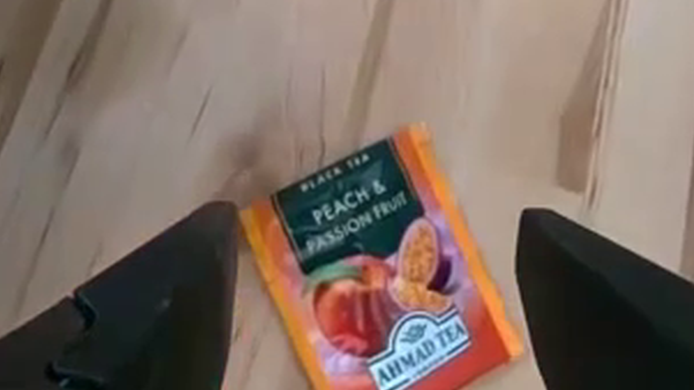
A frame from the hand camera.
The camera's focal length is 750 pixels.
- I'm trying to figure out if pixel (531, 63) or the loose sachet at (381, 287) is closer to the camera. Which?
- The loose sachet at (381, 287)
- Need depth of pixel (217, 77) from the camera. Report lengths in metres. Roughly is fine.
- Approximately 0.21m
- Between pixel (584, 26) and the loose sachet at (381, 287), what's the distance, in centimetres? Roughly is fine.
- Approximately 12cm
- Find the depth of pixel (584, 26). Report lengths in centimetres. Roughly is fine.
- Approximately 27cm
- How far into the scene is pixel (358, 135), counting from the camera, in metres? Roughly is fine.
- Approximately 0.23m
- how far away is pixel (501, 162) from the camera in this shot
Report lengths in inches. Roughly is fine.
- Approximately 10in
